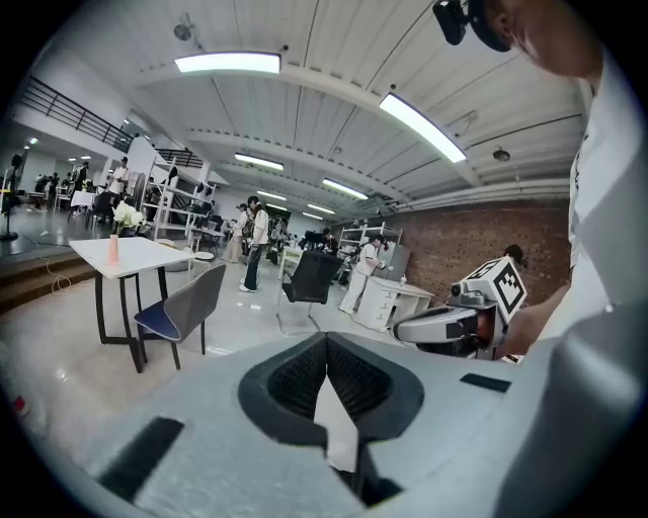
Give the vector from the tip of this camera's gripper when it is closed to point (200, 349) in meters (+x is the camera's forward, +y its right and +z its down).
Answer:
(0.852, -1.048, 0.735)

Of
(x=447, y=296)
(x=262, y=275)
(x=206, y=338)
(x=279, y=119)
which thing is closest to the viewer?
(x=206, y=338)

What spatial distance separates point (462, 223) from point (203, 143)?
20.188 ft

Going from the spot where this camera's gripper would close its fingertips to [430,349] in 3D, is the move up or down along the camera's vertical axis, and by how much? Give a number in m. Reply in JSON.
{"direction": "down", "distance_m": 0.074}

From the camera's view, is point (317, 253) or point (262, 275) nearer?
point (317, 253)

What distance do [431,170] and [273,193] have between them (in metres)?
4.545

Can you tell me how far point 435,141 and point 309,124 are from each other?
1904 mm

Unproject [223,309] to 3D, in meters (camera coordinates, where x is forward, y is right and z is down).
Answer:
(1.674, -1.275, 0.666)

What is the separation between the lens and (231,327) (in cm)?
141.7

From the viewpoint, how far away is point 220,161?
3.781m

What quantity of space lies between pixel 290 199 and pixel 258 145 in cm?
229.6

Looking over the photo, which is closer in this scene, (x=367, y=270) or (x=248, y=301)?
(x=248, y=301)

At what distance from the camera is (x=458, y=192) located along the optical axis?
2.096m

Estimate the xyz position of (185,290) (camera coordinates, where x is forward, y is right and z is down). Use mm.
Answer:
(537, -619, 154)

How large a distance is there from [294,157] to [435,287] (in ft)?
13.218

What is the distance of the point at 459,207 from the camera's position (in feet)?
7.821

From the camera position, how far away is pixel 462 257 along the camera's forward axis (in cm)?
221.8

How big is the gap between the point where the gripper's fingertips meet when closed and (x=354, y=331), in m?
2.274

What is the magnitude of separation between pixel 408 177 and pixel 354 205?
2294 millimetres

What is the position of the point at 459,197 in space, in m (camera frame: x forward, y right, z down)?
(2.145, 2.472, -1.080)

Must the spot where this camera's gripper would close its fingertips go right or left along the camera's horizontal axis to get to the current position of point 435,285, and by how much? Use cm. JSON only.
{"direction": "right", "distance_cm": 223.1}

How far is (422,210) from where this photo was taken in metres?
3.301

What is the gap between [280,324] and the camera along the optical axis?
1.799 m

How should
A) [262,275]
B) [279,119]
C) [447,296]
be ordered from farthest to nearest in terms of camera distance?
[262,275], [447,296], [279,119]

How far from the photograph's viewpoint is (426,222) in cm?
313.8

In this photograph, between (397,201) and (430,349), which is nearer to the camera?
(430,349)

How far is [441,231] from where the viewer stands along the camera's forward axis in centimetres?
272.0
